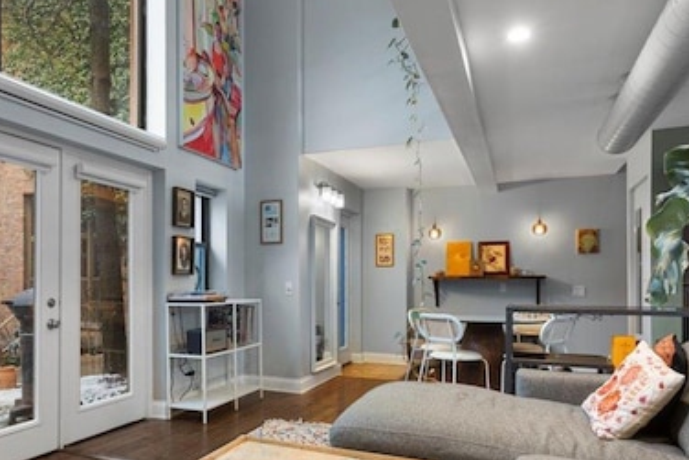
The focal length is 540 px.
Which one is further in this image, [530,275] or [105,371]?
[530,275]

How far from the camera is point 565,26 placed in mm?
3219

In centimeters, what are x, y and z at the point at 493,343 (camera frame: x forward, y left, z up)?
(544, -139, -111)

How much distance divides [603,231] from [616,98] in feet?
11.0

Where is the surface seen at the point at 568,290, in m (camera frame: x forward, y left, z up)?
(7.36, -2.76, -0.79)

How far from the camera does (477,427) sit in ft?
7.96

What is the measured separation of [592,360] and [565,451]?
84.6 inches

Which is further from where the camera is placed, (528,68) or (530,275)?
(530,275)

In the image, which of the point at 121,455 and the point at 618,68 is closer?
the point at 121,455

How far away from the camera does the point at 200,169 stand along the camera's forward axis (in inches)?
192

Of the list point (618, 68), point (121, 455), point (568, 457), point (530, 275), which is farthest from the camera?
point (530, 275)

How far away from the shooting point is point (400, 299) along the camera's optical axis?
24.4 feet

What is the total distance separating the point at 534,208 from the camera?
7.58 m

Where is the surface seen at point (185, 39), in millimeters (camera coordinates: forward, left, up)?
(4749, 1416, 1677)

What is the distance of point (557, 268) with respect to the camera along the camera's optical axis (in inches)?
292

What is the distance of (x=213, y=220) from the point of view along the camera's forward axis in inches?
210

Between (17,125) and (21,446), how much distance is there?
1962 mm

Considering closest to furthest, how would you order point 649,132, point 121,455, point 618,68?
point 121,455
point 618,68
point 649,132

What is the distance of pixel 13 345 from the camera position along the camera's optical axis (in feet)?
9.95

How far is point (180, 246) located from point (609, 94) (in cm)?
346

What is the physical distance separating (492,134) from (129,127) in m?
3.28

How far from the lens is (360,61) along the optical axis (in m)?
5.56

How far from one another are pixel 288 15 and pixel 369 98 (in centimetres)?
128
